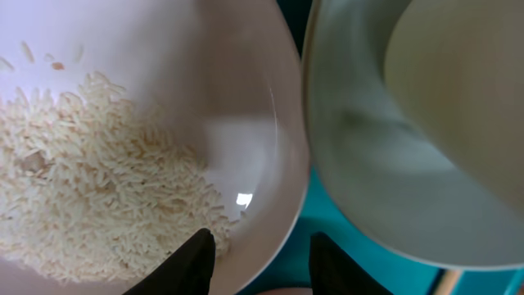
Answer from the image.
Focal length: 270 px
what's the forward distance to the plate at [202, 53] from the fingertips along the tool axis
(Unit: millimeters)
around 39 mm
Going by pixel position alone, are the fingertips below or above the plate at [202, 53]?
below
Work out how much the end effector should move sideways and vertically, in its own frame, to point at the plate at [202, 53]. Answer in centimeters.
left: 2.3 cm / up: 6.0 cm
